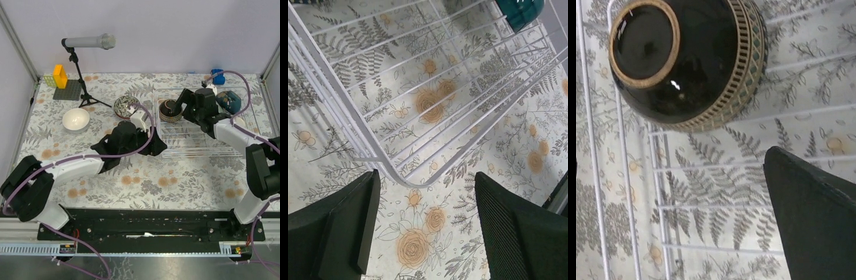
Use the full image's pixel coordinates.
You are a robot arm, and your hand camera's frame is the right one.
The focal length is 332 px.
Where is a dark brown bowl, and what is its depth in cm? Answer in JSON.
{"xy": [688, 49], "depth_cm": 18.0}
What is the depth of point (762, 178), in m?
0.24
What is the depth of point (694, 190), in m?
0.28
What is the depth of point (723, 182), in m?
0.26
